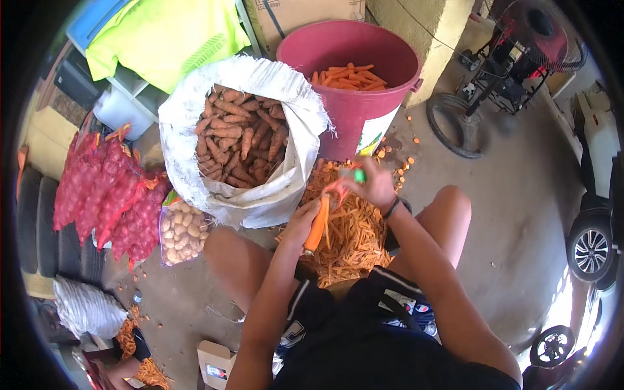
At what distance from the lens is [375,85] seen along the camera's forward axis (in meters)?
0.72

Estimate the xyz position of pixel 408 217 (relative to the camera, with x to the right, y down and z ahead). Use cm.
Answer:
(18.8, 3.5, 39.6)

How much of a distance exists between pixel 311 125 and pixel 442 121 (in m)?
0.96

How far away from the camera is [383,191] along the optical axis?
0.42 meters

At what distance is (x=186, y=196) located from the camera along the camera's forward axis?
473 mm

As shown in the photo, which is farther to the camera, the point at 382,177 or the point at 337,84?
the point at 337,84

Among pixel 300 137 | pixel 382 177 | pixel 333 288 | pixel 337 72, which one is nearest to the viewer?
pixel 382 177

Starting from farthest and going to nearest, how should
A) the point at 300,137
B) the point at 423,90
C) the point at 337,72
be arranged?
the point at 423,90
the point at 337,72
the point at 300,137

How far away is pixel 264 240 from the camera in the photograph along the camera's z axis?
0.97 meters

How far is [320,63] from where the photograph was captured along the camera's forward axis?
0.71 meters

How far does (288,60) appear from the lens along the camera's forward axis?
623mm

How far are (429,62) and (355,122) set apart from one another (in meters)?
0.59

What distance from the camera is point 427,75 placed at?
0.78 metres

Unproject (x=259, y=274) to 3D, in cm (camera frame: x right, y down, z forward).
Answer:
(-14.2, 17.3, 43.2)

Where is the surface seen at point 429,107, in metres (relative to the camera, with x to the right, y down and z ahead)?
(0.702, -0.598, 1.044)

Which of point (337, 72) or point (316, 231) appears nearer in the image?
point (316, 231)

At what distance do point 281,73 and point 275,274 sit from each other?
0.47m

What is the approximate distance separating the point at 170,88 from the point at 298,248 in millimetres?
889

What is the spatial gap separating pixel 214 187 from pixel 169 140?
0.667 feet

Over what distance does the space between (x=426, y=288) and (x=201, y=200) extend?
0.59 meters

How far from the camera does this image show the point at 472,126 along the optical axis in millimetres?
983

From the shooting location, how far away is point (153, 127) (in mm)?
662
